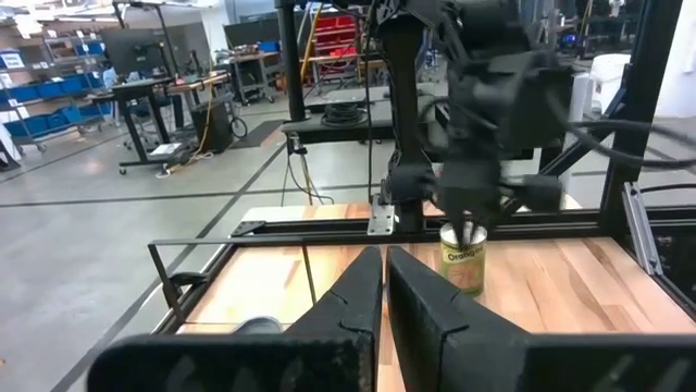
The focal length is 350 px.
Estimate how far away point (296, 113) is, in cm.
108.3
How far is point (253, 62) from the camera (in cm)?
546.0
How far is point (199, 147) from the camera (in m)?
4.305
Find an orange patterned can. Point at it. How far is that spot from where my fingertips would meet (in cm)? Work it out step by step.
Where the fingertips would meet: at (383, 261), depth ≈ 11.0 cm
Orange patterned can: at (462, 266), depth ≈ 51.2 cm
Forward = object depth - fingertip depth = 51.2 - 11.0 = 40.2 cm
Right of the fingertips ≈ 15.2 cm
Down from the fingertips ≈ 7.8 cm
Total distance = √(forward² + right² + down²) = √(40.2² + 15.2² + 7.8²) = 43.7 cm
